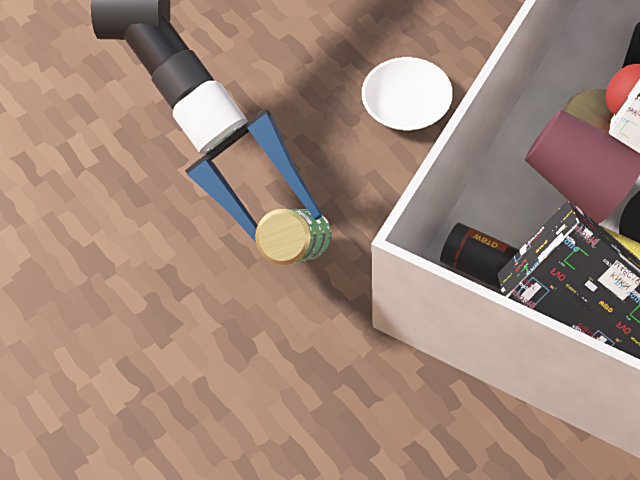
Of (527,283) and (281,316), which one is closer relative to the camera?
(527,283)

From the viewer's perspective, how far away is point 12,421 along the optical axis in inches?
46.27

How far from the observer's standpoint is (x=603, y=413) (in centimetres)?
109.1

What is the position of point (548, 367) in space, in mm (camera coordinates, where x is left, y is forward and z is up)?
(-210, 1075, -117)

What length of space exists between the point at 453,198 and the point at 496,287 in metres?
0.11

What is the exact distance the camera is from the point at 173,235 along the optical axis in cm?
127.8

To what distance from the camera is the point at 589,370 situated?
1.04 m

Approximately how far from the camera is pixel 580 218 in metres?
1.07

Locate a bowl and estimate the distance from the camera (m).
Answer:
[407,93], 1.357 m

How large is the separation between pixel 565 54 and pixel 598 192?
0.944ft

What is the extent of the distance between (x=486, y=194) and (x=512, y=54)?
15.9 cm

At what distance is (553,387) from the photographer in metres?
1.10

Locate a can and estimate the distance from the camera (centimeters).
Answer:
[292,236], 110.1 centimeters

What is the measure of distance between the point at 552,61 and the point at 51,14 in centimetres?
61.4

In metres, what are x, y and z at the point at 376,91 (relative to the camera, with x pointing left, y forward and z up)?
(-0.065, 1.352, 0.172)

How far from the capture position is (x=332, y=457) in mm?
1141

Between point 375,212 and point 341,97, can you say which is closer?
point 375,212

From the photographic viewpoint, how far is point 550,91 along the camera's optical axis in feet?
4.43

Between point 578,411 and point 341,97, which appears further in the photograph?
point 341,97
